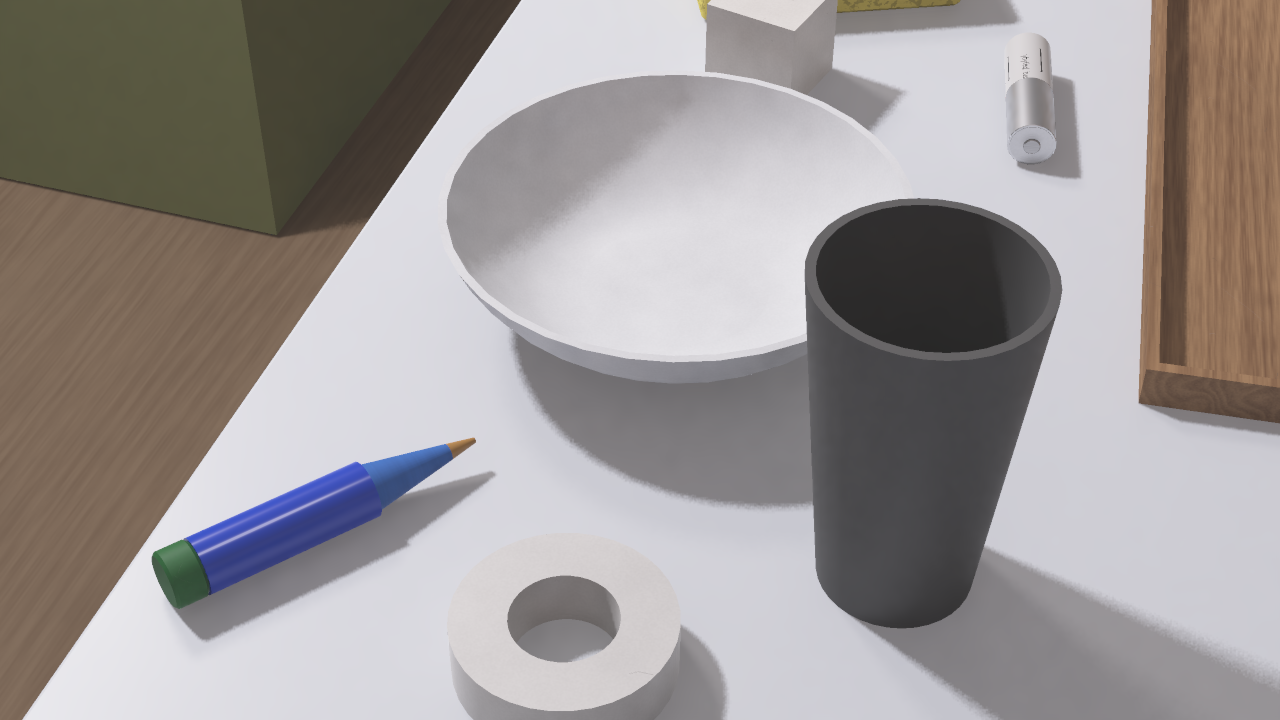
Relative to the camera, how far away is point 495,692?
20.93 inches

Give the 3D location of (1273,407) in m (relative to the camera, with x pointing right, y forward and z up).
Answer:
(0.205, 0.636, -0.015)

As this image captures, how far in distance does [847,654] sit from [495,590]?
0.103 meters

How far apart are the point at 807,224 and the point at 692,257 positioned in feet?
0.141

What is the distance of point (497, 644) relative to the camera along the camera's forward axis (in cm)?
54.4

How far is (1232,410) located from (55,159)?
1.567 meters

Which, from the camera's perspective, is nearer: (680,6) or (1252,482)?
(1252,482)

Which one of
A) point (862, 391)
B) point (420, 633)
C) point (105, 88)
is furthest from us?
point (105, 88)

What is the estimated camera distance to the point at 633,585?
561 mm

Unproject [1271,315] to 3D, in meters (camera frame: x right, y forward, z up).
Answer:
(0.217, 0.675, 0.015)

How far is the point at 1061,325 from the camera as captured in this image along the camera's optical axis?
67.6cm

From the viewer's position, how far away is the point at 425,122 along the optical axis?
2.104m

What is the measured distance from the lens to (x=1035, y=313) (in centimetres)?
52.6

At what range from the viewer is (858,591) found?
1.861 feet

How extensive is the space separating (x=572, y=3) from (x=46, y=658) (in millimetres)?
930

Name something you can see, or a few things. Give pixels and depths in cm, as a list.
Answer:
- marker (291, 523): 58.2 cm
- battery (1029, 99): 74.6 cm

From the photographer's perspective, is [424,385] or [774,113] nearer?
[424,385]

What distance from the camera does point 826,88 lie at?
784 millimetres
